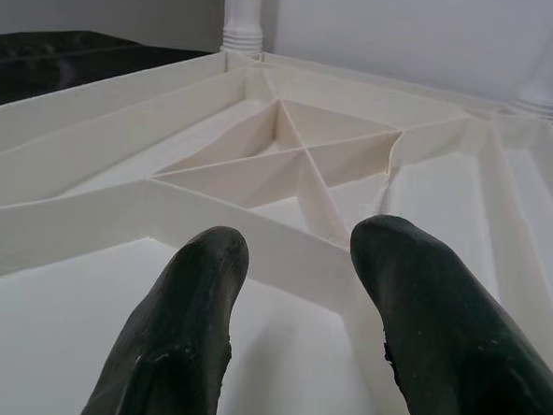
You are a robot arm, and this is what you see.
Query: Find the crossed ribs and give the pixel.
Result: <297, 162>
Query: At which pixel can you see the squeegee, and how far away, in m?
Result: Not found.
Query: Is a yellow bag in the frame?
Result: No.
